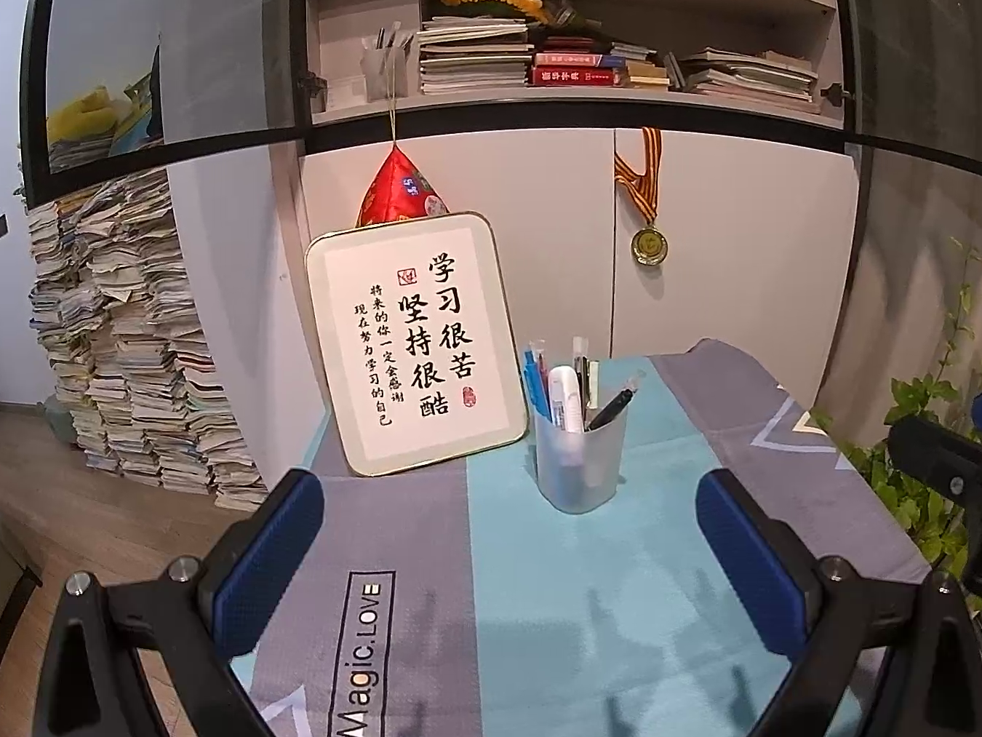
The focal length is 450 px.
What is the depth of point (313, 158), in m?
0.639
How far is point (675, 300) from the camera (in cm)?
77.9
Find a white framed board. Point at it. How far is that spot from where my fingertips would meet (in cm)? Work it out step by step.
Where the fingertips would meet: at (514, 462), depth ≈ 13.1 cm
White framed board: at (415, 344), depth ≈ 42.9 cm
Ahead = object depth - fingertip depth = 42.9 - 13.1 = 29.8 cm
Right of the fingertips ≈ -9.7 cm
Down from the fingertips ≈ -3.6 cm
Straight-line distance = √(ahead² + right² + down²) = √(29.8² + (-9.7)² + (-3.6)²) = 31.5 cm
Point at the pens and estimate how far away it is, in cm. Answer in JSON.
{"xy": [572, 388], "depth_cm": 35.1}
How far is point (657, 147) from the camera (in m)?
0.650
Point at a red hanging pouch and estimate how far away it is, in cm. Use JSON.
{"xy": [401, 191], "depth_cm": 59.4}
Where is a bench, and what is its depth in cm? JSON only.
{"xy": [768, 453], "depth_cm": 41.1}
